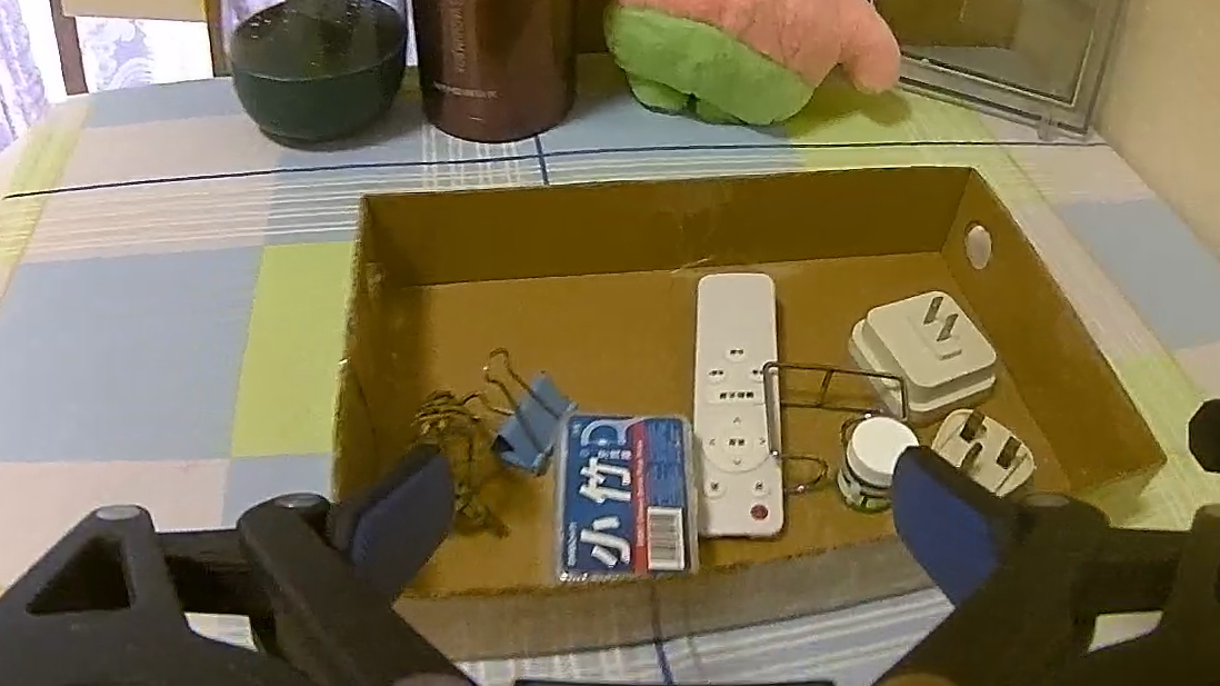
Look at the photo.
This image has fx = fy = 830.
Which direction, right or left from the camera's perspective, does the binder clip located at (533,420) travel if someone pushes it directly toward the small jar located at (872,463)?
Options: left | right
right
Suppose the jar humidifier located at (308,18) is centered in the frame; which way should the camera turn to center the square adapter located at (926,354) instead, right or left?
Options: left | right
right
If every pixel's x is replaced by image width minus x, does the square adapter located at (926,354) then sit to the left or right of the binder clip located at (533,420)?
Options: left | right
left
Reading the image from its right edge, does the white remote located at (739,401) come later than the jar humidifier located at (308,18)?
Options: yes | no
no
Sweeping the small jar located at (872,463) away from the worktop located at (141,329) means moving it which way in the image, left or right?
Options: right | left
right
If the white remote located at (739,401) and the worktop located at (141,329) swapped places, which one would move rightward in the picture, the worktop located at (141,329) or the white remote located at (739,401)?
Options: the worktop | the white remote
the worktop
